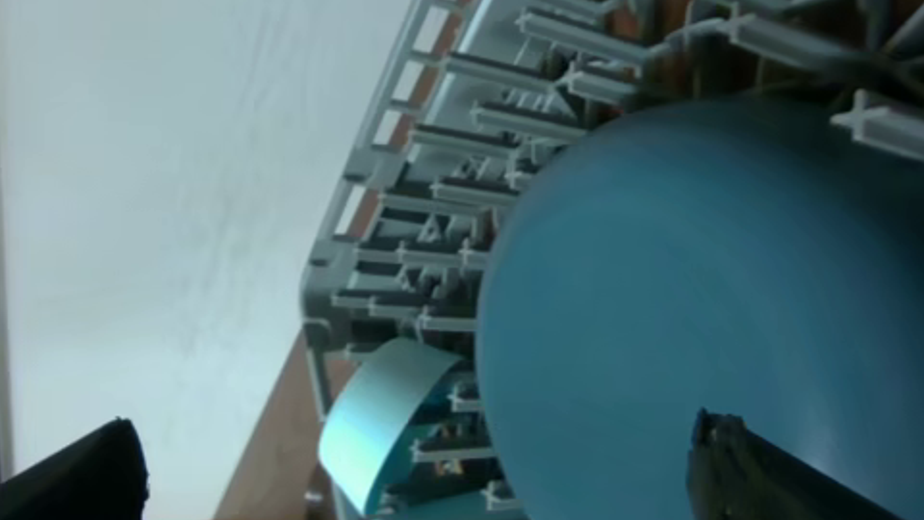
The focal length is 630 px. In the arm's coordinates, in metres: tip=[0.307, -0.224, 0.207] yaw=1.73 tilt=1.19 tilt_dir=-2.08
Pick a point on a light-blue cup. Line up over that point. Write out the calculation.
Light-blue cup: at (366, 440)
Where the gripper would land: (866, 430)
Offset right in the image: about -0.255 m
Offset up in the image: about -0.030 m
Image right, in the arm's axes = (cos(yaw), sin(yaw)) = (cos(1.73), sin(1.73)) = (-0.159, 0.987)
Image up, in the arm's axes = (-sin(yaw), cos(yaw)) = (-0.987, -0.159)
Move = offset right * image right + offset up * image up = -0.255 * (-0.159, 0.987) + (-0.030) * (-0.987, -0.159) = (0.070, -0.247) m
Target = tip + move = (0.307, -0.224) + (0.070, -0.247) = (0.377, -0.471) m
Distance to move = sqrt(0.070^2 + (-0.247)^2) = 0.257 m
Lined up before the move (within 0.02 m)? 0.257 >= 0.02, so no
